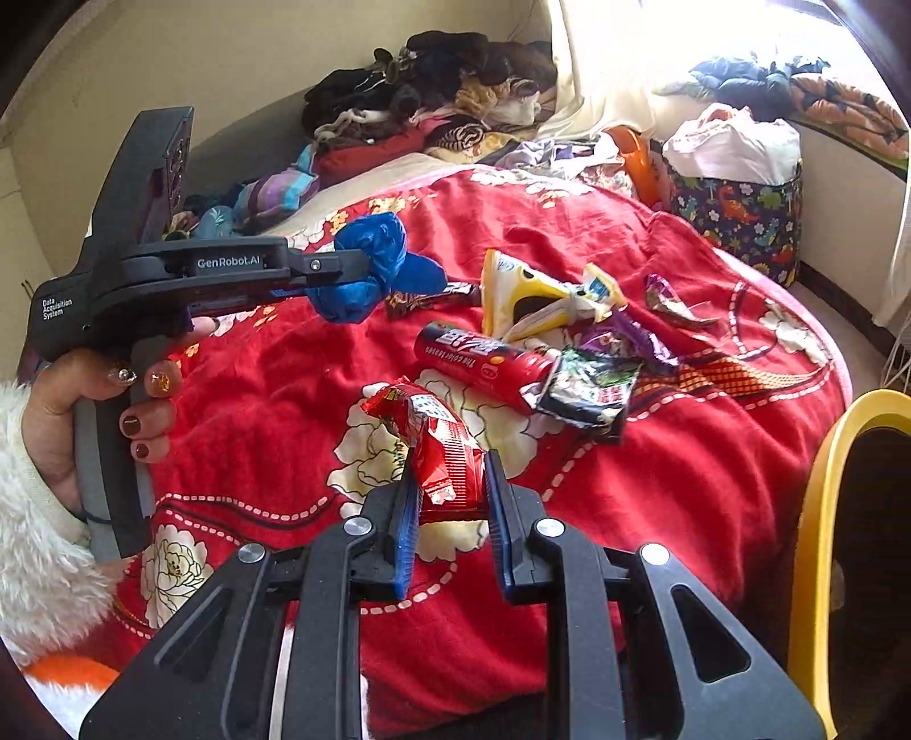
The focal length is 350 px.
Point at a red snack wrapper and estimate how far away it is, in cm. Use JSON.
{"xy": [479, 361], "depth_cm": 20.2}
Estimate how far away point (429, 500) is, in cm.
9.3
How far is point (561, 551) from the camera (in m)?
0.068
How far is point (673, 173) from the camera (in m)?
0.851
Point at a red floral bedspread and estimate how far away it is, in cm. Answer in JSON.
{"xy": [277, 453], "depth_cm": 21.9}
